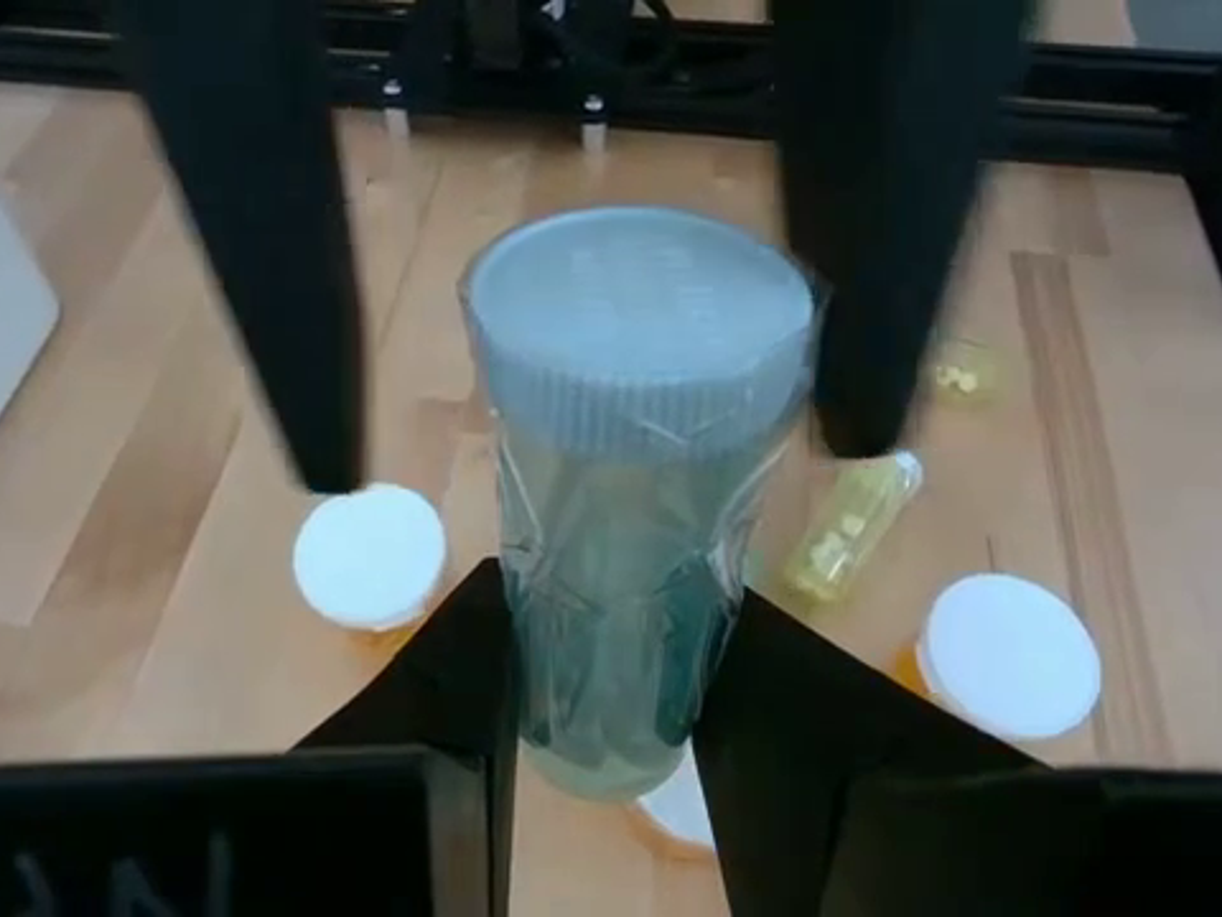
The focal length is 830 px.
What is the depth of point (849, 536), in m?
0.303
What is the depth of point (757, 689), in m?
0.076
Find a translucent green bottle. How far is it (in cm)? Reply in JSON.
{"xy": [635, 510], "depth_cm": 6.9}
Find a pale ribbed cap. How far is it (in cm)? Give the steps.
Position in the image: (645, 304)
Edges: (472, 333), (810, 333)
Size in the image = 810 - 472 = 338 px
Real size ≈ 2.7 cm
Depth = focal length * real size / size in the image = 830 * 2.7 / 338 = 6.6 cm
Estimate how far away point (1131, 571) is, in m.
0.304
